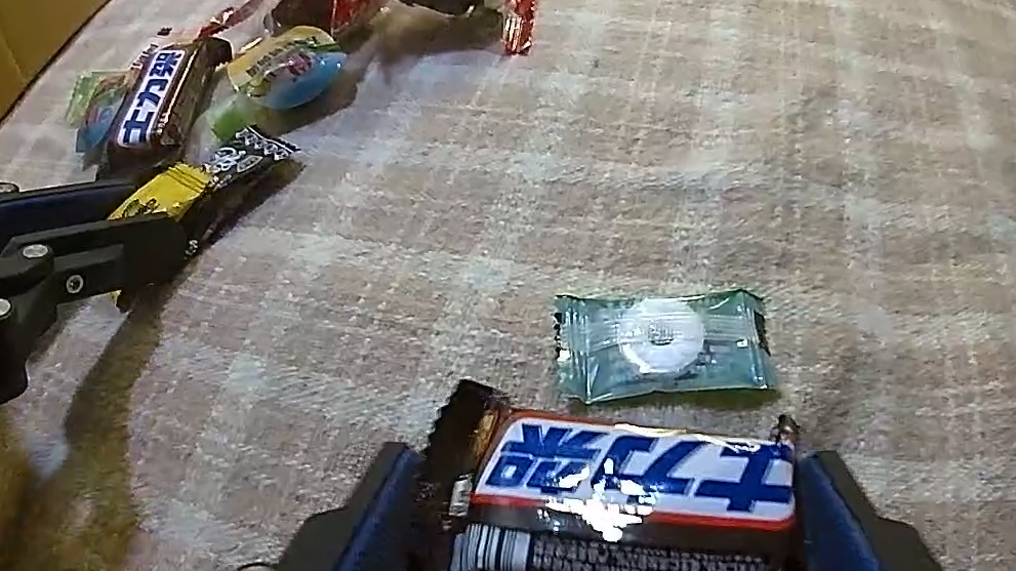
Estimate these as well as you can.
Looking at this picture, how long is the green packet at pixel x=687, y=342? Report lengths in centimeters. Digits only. 4.5
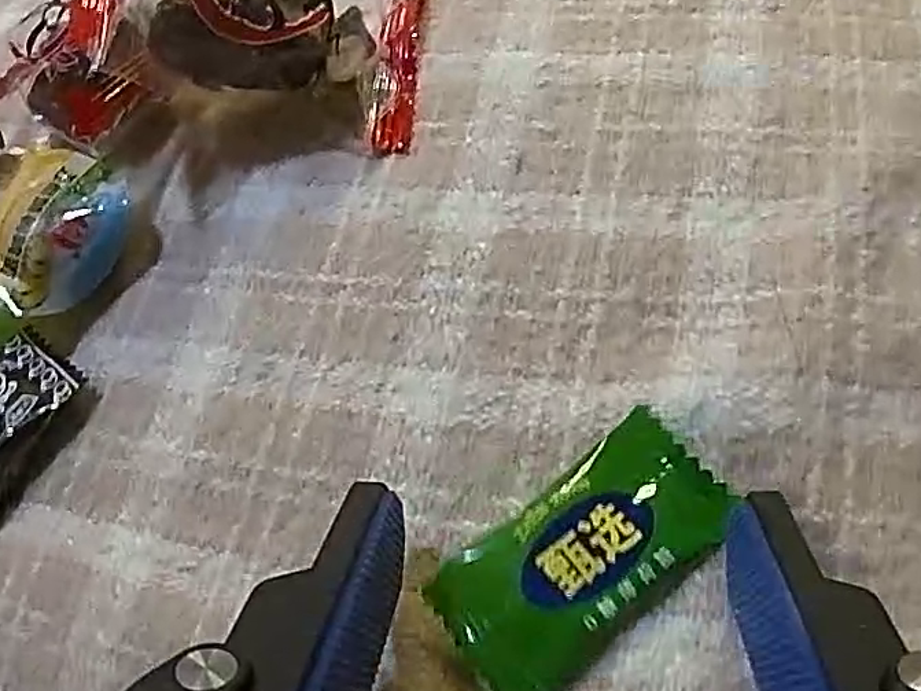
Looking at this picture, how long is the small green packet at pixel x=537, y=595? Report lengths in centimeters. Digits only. 4.5
